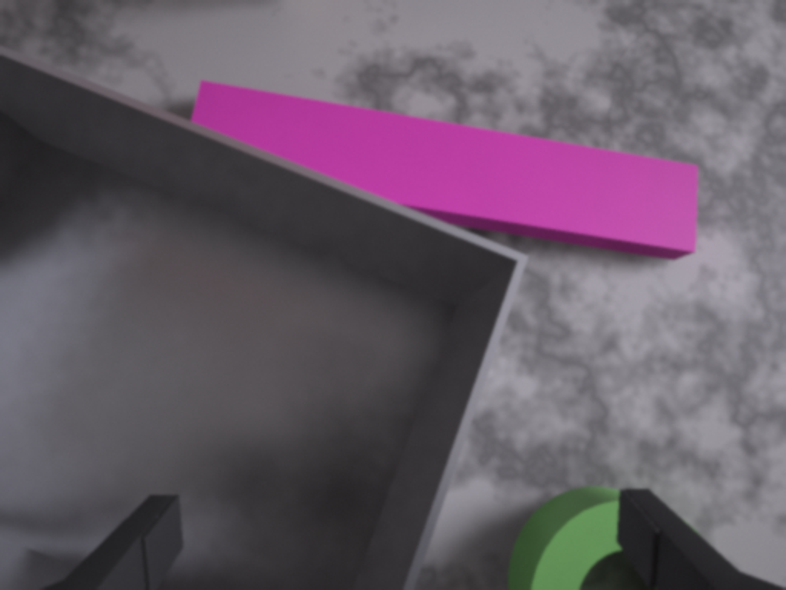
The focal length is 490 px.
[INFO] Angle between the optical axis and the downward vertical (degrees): 11 deg
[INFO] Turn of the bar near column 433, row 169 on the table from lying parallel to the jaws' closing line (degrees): 9 deg
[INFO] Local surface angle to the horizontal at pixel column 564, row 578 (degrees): 0 deg
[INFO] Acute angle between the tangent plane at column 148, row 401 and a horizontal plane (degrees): 0 deg
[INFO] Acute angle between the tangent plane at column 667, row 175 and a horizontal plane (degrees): 0 deg
